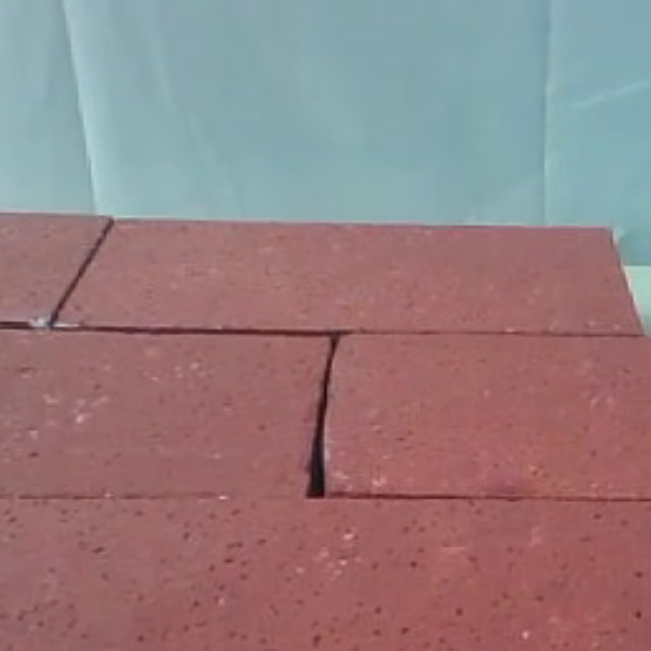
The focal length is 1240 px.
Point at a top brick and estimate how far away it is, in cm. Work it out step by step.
Pixel: (163, 274)
Edges: (87, 275), (624, 279)
Size in the image = √((624 − 87)² + (279 − 275)²) = 537 px
Actual size ≈ 23.3 cm
Depth = focal length × actual size ÷ size in the image = 1240 × 23.3 ÷ 537 = 53.8 cm
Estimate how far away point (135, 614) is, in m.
0.345
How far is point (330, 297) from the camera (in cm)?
52.5
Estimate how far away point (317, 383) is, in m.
0.462
